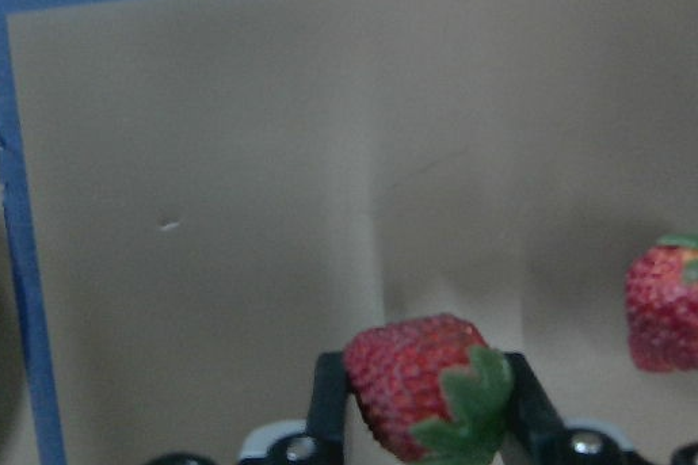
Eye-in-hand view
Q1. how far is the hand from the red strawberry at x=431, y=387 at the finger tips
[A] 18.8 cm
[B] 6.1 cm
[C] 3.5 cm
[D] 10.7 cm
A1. [C]

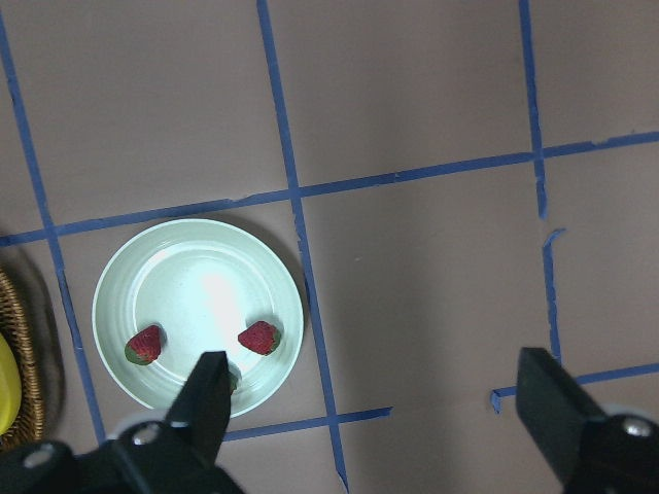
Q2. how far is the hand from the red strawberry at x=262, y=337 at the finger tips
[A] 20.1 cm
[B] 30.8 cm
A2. [B]

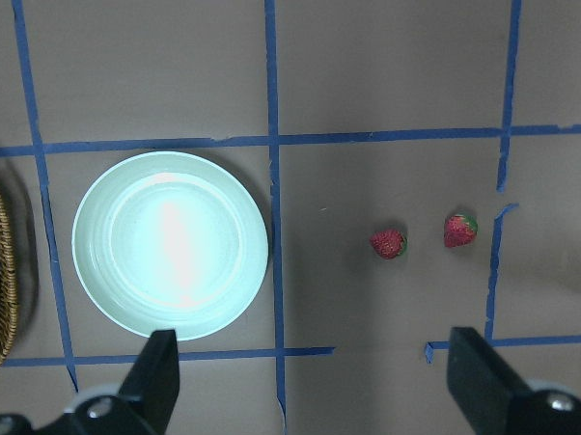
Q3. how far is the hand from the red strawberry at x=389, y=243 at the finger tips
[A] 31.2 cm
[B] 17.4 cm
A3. [A]

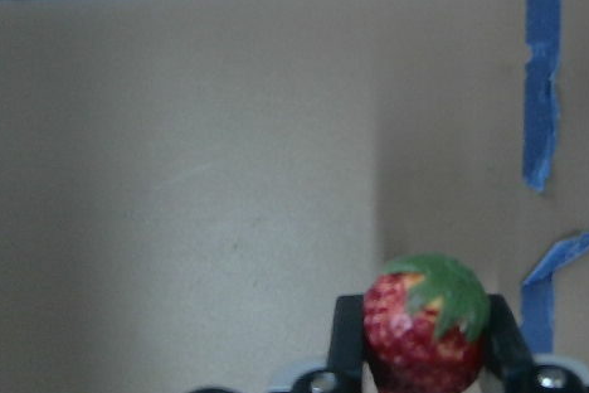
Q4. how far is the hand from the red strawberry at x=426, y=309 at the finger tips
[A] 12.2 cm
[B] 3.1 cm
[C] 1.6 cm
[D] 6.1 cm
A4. [B]

